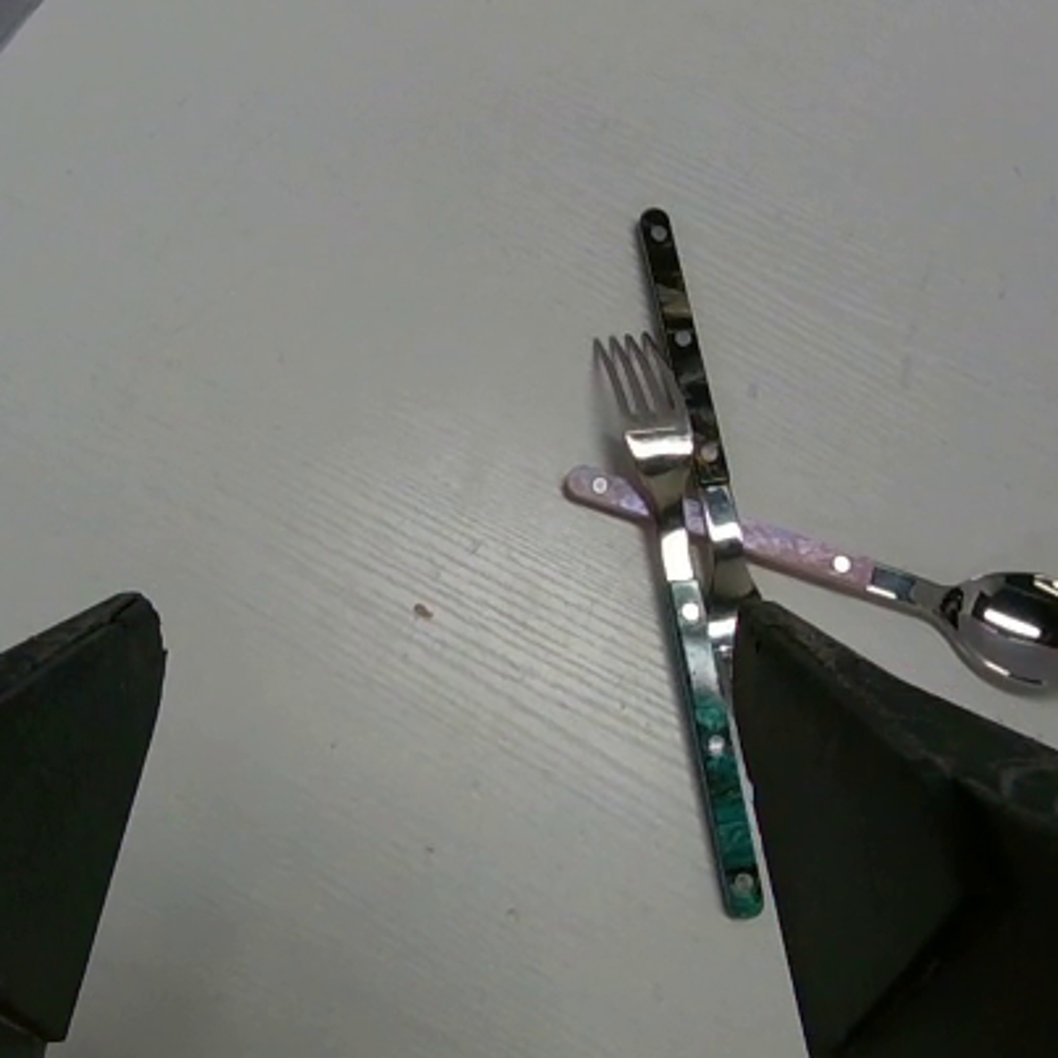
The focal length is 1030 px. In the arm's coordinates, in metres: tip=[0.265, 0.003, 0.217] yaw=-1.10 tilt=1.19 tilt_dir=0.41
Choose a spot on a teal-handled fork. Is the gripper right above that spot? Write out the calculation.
Teal-handled fork: at (636, 366)
Where the gripper would land: (373, 737)
Offset right in the image ≈ 0.093 m
Offset up in the image ≈ 0.138 m
Image right, in the arm's axes = (cos(yaw), sin(yaw)) = (cos(-1.10), sin(-1.10)) = (0.454, -0.891)
Image up, in the arm's axes = (-sin(yaw), cos(yaw)) = (0.891, 0.454)
Move = offset right · image right + offset up · image up = 0.093 · (0.454, -0.891) + 0.138 · (0.891, 0.454) = (0.165, -0.020) m
Target = tip + move = (0.265, 0.003) + (0.165, -0.020) = (0.430, -0.017) m
Distance to move = √(0.165² + (-0.020)²) = 0.166 m
Lined up (within 0.02 m)? 0.166 ≥ 0.02, so no
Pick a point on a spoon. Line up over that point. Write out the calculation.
Spoon: at (1027, 628)
Where the gripper would land: (373, 737)
Offset right in the image ≈ 0.226 m
Offset up in the image ≈ 0.039 m
Image right, in the arm's axes = (cos(yaw), sin(yaw)) = (cos(-1.10), sin(-1.10)) = (0.454, -0.891)
Image up, in the arm's axes = (-sin(yaw), cos(yaw)) = (0.891, 0.454)
Move = offset right · image right + offset up · image up = 0.226 · (0.454, -0.891) + 0.039 · (0.891, 0.454) = (0.137, -0.184) m
Target = tip + move = (0.265, 0.003) + (0.137, -0.184) = (0.402, -0.181) m
Distance to move = √(0.137² + (-0.184)²) = 0.229 m
Already lined up (within 0.02 m)? 0.229 ≥ 0.02, so no
